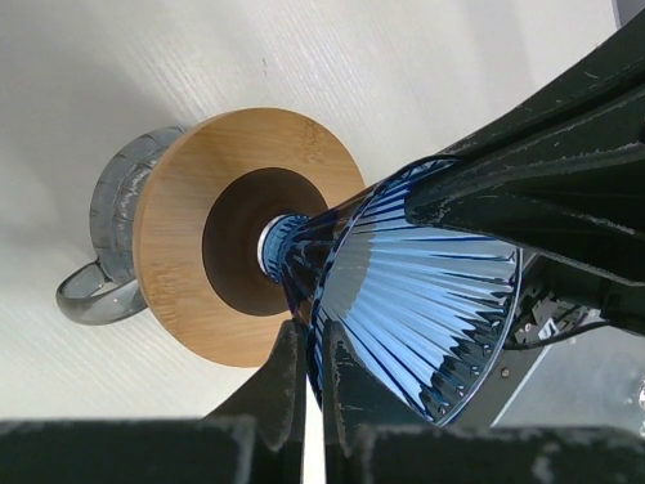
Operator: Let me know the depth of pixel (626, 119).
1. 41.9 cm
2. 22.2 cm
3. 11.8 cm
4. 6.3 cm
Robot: 3
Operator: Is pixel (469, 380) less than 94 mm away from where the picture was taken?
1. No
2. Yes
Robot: 1
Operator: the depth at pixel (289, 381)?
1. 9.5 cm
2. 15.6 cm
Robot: 1
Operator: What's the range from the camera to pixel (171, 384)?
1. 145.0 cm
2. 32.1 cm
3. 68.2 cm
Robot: 2
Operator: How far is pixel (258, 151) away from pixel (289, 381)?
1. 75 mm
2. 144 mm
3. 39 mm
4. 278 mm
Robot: 2
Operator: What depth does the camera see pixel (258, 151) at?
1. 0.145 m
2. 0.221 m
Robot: 2
